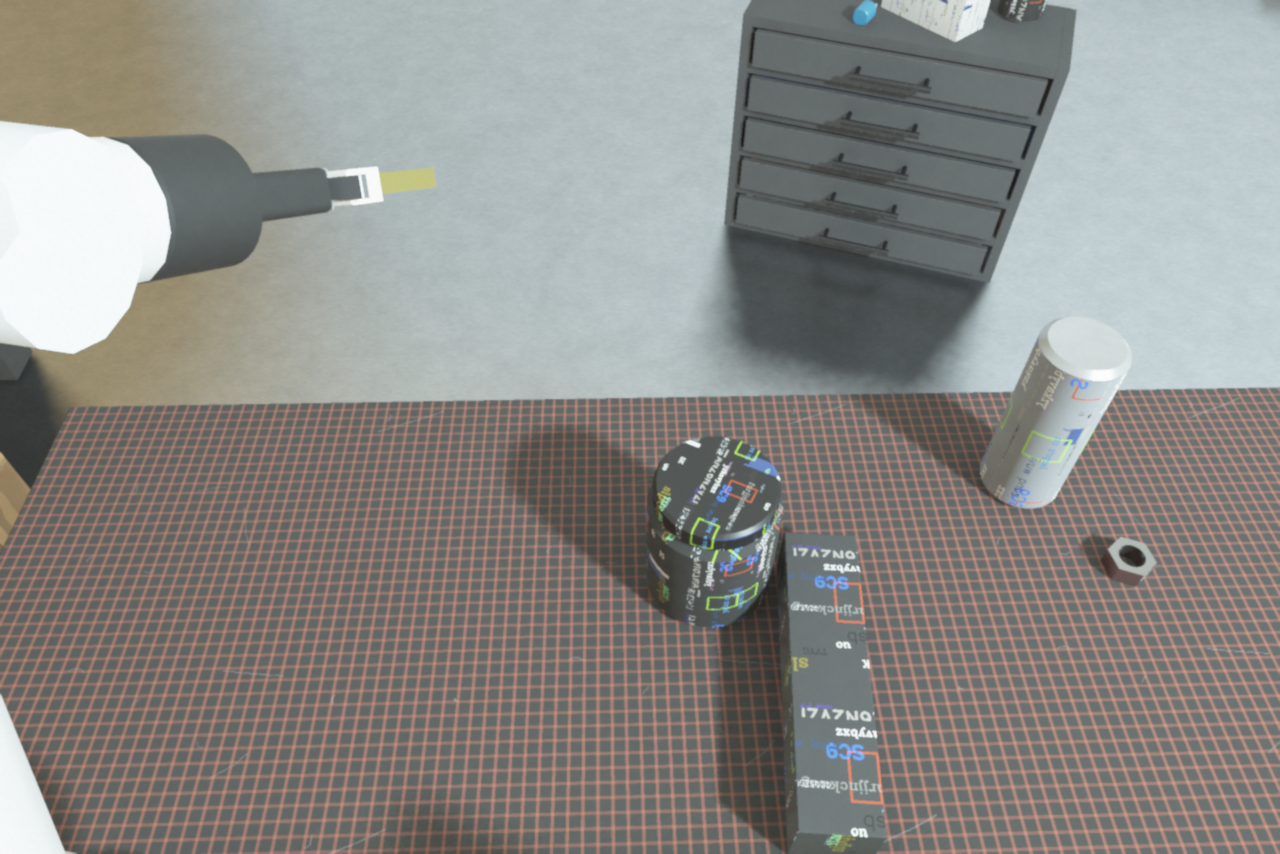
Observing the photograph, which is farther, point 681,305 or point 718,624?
point 681,305

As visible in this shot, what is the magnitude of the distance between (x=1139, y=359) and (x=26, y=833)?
176.4cm

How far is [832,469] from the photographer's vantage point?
666mm

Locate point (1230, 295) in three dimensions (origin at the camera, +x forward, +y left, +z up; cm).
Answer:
(179.2, -111.3, 24.8)

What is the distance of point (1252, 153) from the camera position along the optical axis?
6.868ft

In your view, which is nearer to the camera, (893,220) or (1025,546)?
(1025,546)

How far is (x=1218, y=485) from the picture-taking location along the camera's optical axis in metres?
0.659

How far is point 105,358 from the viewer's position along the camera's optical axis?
5.468ft

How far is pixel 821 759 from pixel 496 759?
17.9 centimetres

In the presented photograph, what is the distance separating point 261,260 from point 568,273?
1.957 feet

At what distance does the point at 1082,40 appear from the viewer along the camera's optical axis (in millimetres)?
2412

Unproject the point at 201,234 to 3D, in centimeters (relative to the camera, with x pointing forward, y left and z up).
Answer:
(45.3, 20.9, 9.2)

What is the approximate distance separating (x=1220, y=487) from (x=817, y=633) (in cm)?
33.1

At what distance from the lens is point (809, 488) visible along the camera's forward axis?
655 mm

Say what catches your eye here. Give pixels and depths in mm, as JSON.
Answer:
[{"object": "can", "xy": [1054, 410], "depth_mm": 570}, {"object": "nut", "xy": [1134, 555], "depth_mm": 614}]

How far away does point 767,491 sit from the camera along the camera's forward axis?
529mm

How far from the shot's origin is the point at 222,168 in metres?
0.464

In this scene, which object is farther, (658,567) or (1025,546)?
(1025,546)
